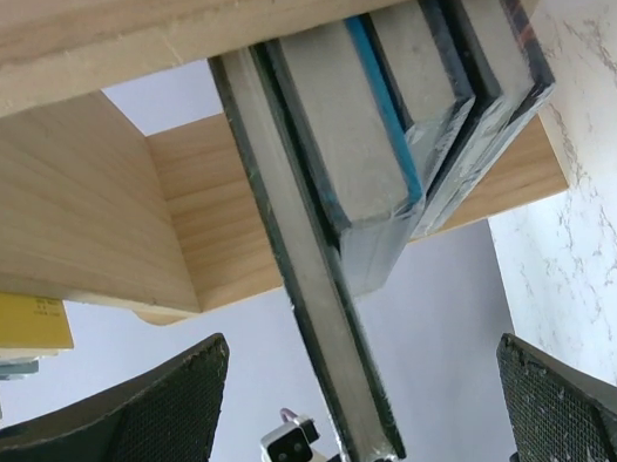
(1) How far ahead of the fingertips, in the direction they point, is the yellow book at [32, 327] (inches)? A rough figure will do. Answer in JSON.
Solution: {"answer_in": 2}
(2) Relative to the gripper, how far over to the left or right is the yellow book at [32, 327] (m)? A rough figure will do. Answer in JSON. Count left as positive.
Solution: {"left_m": 0.16}
